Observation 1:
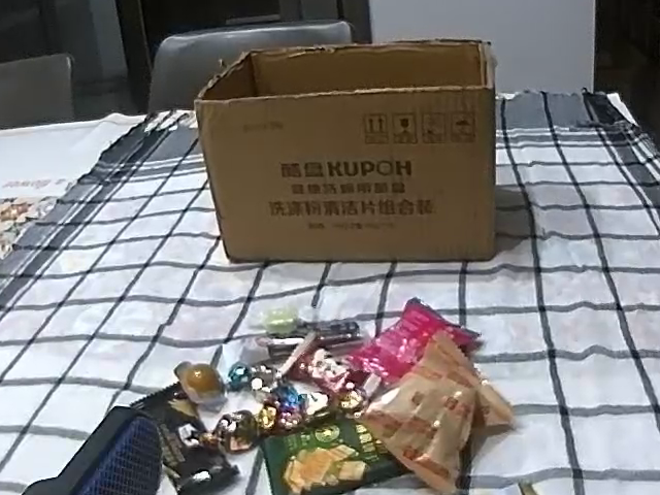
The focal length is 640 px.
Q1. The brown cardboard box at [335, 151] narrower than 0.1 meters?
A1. No

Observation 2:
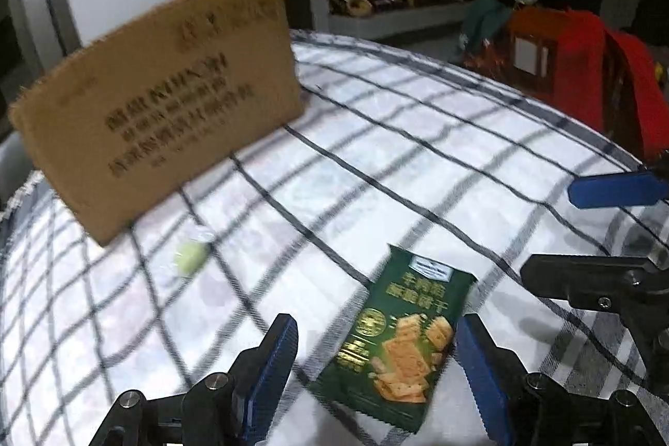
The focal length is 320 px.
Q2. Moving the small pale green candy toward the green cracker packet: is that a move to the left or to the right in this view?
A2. right

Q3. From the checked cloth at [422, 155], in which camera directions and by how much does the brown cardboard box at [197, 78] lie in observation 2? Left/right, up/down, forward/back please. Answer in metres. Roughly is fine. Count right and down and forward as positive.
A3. -0.17, -0.06, -0.05

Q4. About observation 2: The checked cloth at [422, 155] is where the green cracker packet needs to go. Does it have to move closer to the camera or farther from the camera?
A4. farther

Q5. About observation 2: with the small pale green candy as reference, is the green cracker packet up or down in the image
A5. down

